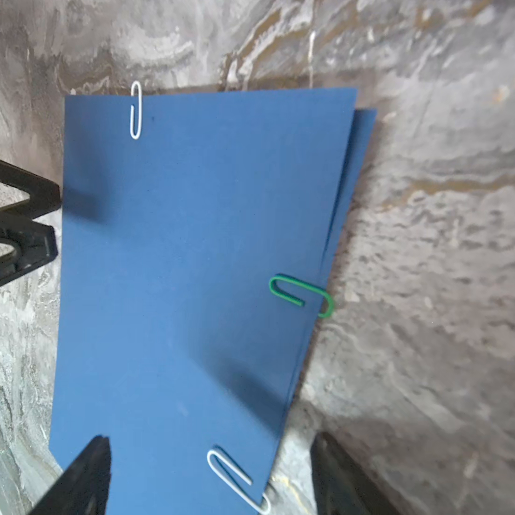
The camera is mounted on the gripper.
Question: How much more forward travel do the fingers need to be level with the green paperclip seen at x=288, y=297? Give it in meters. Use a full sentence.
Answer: The approach-axis offset between the TCP and the green paperclip seen at x=288, y=297 is 0.024 meters.

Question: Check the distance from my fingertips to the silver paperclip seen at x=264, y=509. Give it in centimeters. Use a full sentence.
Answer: The Euclidean distance from the gripper fingertips to the silver paperclip seen at x=264, y=509 is 3.8 centimeters.

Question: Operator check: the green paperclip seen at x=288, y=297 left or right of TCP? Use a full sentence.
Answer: To center on the green paperclip seen at x=288, y=297, the arm must translate right.

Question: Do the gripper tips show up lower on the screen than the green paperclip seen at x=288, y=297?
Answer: Yes.

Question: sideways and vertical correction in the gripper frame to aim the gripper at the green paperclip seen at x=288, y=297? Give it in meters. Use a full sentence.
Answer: To line the gripper up with the green paperclip seen at x=288, y=297 in its own frame, it should move 0.023 meters right and 0.037 meters up.

